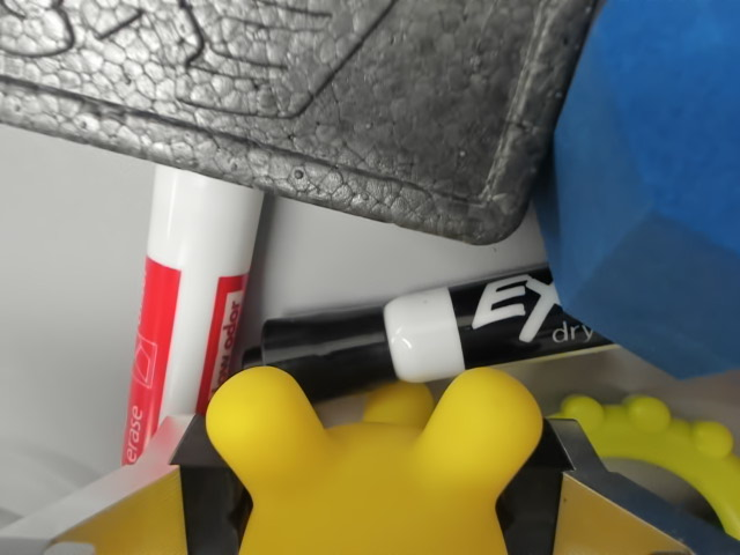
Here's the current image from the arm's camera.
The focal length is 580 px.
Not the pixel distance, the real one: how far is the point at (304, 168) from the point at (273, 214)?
Around 0.028m
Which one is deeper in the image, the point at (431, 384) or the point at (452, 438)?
The point at (431, 384)
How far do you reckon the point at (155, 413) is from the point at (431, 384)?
Around 0.053m
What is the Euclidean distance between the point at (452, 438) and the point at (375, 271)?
Around 0.038m
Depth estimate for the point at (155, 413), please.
Around 0.107m
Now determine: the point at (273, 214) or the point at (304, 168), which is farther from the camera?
The point at (273, 214)
